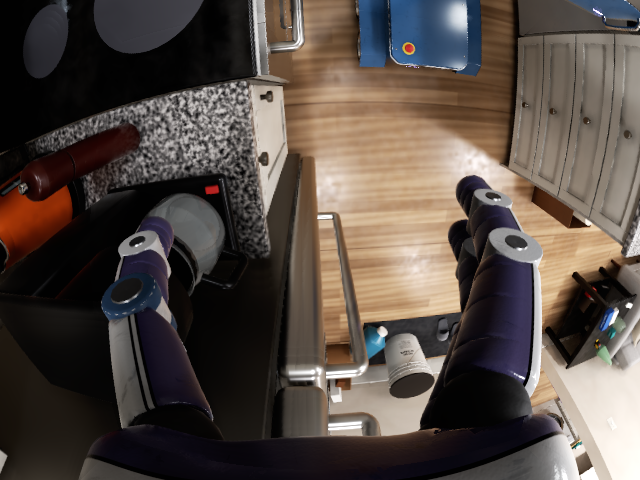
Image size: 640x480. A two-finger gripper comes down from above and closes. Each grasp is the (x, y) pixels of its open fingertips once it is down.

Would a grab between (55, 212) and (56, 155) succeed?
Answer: No

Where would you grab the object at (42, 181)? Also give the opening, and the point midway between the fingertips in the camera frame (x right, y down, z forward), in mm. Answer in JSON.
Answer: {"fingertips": [[32, 150], [51, 205]], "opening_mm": 69, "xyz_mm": [-307, -68, 214]}

